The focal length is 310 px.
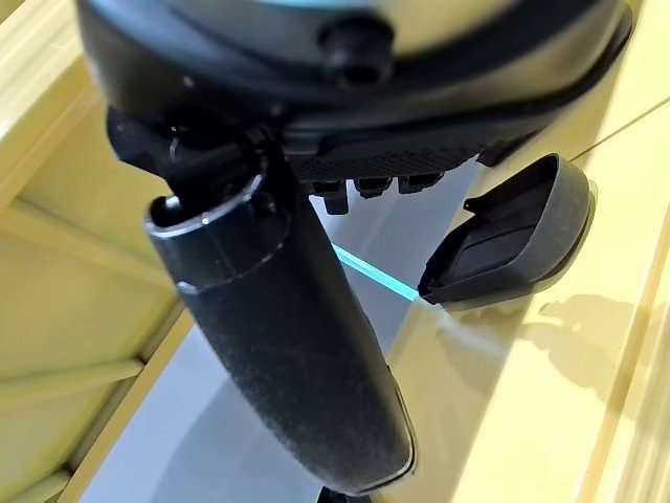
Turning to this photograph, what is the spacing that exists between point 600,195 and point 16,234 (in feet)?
1.54

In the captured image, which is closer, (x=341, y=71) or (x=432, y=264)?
(x=341, y=71)

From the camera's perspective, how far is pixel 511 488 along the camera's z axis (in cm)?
21.4

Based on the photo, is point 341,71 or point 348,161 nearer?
point 341,71

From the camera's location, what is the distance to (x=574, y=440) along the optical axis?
19.2 cm

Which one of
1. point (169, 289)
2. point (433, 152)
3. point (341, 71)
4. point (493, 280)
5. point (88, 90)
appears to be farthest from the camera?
point (169, 289)

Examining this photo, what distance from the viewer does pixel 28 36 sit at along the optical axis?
190mm

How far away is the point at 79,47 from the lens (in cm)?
19.2

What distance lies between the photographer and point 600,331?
0.22m

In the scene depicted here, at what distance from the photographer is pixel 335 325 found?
0.07 metres

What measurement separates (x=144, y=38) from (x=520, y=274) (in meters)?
0.32

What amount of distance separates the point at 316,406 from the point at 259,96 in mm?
66

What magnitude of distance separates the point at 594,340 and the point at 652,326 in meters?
0.04

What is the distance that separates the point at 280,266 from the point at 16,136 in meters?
0.22

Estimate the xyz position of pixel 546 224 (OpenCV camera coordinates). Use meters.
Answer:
(0.187, -0.030, 0.278)

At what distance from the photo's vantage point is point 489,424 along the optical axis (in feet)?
0.88

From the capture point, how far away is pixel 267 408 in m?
0.07

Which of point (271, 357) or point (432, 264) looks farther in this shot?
point (432, 264)

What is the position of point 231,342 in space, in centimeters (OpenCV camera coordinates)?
(-2.1, 1.7, 6.6)

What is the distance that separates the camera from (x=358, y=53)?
4.6 cm

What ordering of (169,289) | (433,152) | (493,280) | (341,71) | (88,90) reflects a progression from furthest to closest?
(169,289) > (493,280) > (88,90) > (433,152) > (341,71)

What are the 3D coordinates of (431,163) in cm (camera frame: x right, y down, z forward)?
(2.3, -2.3, 7.6)
